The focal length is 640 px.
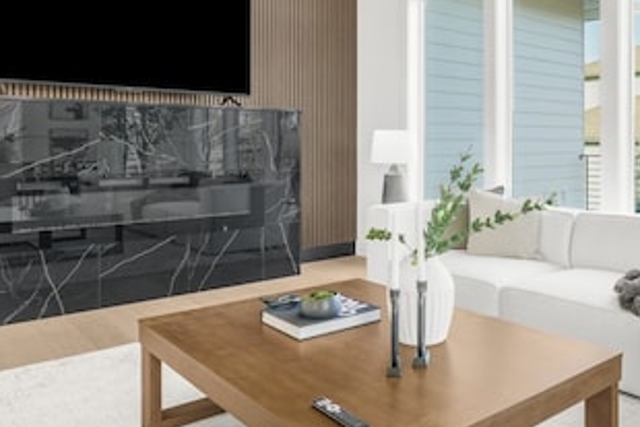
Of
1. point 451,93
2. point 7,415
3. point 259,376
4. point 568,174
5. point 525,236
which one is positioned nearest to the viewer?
point 259,376

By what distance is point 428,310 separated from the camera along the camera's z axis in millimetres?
1985

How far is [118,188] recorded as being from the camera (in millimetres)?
4316

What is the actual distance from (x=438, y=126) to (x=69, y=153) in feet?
8.69

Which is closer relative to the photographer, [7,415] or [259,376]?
[259,376]

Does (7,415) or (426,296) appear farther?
(7,415)

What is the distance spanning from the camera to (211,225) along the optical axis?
186 inches

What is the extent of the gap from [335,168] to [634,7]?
9.27 ft

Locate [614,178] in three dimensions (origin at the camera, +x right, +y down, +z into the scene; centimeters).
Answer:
(177, -21, 364)

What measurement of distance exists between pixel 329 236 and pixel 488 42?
2179mm

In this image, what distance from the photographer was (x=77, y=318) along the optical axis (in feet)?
13.5

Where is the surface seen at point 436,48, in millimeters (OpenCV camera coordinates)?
(958, -1347, 5026)

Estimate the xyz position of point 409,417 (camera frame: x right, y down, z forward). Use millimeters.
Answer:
(224, 482, 1584)

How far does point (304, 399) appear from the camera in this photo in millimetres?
1720

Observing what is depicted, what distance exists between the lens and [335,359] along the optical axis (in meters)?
1.98

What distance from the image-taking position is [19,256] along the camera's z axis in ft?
13.2

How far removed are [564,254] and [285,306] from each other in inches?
68.5

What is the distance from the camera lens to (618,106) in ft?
11.7

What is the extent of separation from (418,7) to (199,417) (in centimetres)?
368

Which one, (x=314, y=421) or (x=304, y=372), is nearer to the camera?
(x=314, y=421)

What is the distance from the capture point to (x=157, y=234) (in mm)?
4500

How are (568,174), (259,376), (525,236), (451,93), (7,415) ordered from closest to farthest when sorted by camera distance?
1. (259,376)
2. (7,415)
3. (525,236)
4. (568,174)
5. (451,93)

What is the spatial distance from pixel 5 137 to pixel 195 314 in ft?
6.76
